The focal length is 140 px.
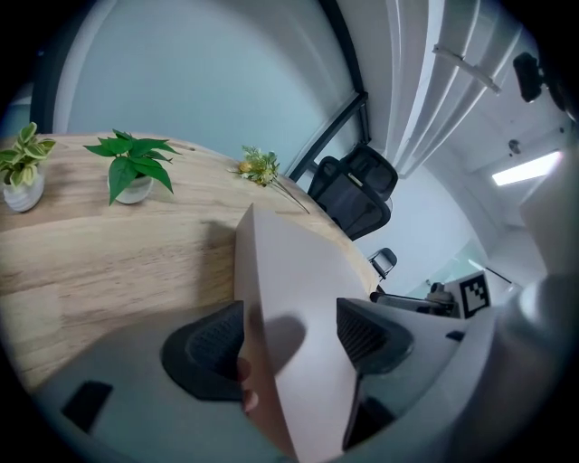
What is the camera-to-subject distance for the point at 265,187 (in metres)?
0.445

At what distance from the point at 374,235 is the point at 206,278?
2.964 meters

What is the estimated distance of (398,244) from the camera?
7.470 ft

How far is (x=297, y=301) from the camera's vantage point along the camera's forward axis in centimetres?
11.4

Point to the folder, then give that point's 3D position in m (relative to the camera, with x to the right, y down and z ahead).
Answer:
[289,270], at (-0.002, 0.035, 0.123)

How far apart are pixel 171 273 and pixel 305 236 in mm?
162

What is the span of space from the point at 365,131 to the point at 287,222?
1968 mm

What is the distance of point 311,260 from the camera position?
0.475 ft

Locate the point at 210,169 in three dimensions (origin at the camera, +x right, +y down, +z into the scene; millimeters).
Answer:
(-208, -164, 298)

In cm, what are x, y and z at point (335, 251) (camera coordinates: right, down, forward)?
(6.5, 2.8, 19.7)

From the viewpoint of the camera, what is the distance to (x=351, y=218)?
0.727 meters

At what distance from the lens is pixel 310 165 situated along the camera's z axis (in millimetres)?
1333

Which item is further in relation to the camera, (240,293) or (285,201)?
(285,201)

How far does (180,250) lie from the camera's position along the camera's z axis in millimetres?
132

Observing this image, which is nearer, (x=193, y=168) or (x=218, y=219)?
(x=218, y=219)

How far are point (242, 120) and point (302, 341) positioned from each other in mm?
963

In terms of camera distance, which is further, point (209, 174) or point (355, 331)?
point (209, 174)

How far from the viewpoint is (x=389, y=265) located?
233.9 centimetres
